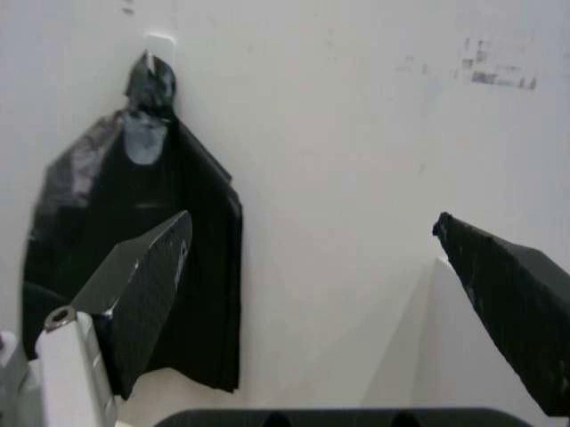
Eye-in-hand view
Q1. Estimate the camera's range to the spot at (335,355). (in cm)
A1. 55.5 cm

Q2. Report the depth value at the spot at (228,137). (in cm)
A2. 48.3 cm

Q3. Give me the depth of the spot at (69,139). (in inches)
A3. 18.8 in

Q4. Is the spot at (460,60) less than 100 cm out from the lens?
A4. yes

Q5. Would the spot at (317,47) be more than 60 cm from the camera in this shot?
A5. no

